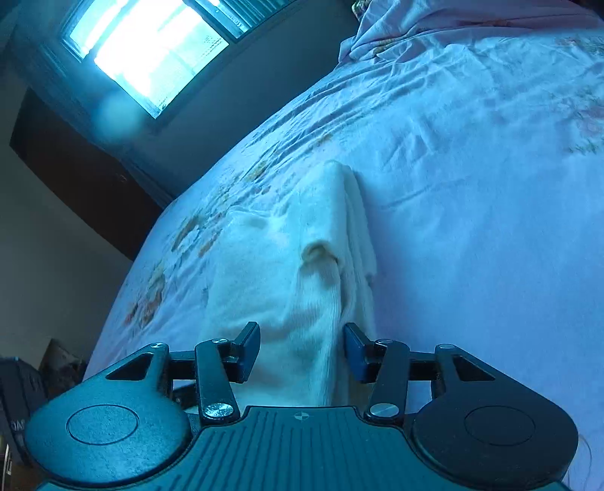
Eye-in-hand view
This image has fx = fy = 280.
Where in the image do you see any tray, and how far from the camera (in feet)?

I can't see the tray here.

